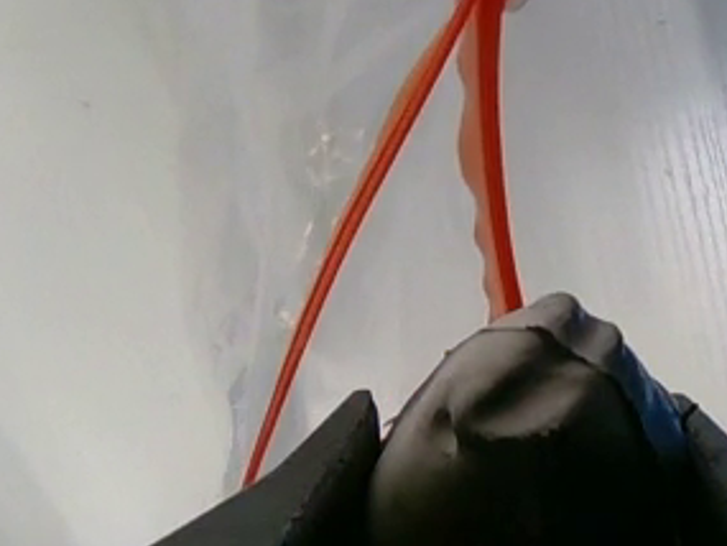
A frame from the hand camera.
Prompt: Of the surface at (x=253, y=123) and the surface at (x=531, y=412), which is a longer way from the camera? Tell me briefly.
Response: The surface at (x=253, y=123) lies farther out.

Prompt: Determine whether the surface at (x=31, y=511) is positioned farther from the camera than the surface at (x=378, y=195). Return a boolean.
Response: true

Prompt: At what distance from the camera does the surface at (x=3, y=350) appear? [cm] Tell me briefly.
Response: I'd estimate 50.4 centimeters.

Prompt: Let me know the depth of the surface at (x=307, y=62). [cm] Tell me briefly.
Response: 39.2 centimeters or so.

